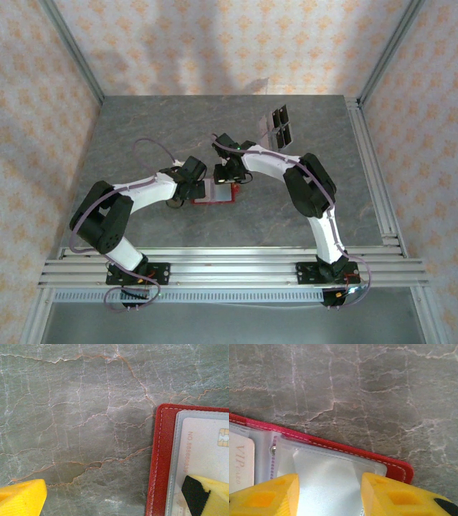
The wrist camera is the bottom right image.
Depth of the sleeve at pixel (327, 474) from the viewer? (in inches) 3.8 inches
